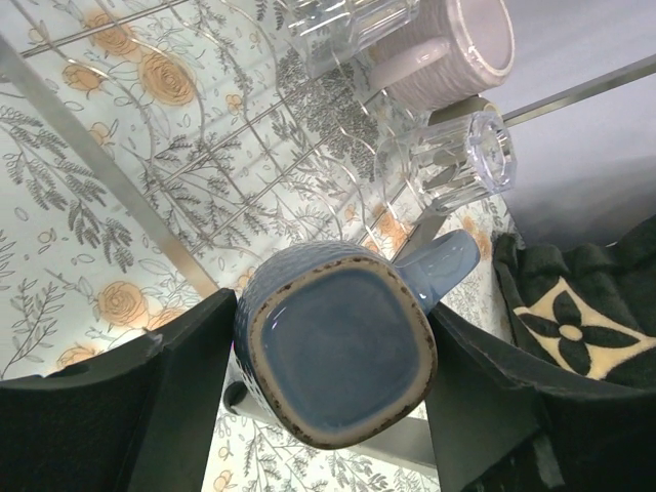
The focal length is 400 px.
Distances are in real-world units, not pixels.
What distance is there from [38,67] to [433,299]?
0.260 m

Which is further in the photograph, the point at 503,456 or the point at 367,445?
the point at 367,445

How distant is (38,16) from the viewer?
0.233 meters

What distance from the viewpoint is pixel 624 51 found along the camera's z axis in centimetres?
43.6

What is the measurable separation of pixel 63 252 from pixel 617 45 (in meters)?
0.565

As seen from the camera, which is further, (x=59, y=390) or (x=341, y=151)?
(x=341, y=151)

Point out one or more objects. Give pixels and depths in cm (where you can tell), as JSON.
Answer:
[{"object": "lilac mug", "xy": [451, 52], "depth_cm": 30.9}, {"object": "clear glass", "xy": [451, 158]}, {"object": "blue mug", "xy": [333, 359], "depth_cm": 10.0}]

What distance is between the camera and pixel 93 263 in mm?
238

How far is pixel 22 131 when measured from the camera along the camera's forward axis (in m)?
0.222

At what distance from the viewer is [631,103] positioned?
46.4cm

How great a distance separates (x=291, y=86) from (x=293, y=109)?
2.1 centimetres

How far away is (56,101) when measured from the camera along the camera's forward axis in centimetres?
23.1

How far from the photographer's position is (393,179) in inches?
17.23

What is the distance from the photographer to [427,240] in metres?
0.352

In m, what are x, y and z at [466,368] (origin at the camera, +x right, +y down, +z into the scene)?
(0.030, 0.025, 0.086)

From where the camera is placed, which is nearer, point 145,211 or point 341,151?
point 145,211

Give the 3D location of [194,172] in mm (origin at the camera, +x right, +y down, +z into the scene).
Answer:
(-98, -57, 287)

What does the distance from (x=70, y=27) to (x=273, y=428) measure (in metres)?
0.306
